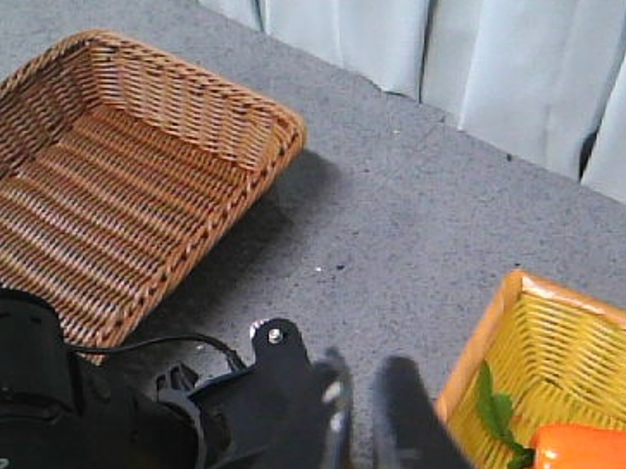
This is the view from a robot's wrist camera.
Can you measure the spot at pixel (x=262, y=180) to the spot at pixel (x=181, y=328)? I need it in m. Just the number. 0.12
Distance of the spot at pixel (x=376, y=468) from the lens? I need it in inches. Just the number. 4
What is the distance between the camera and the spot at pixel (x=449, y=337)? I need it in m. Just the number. 0.60
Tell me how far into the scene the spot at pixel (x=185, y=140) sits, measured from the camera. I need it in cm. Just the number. 71
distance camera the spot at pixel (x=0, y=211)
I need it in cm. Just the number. 66
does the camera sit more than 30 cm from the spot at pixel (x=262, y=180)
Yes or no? yes
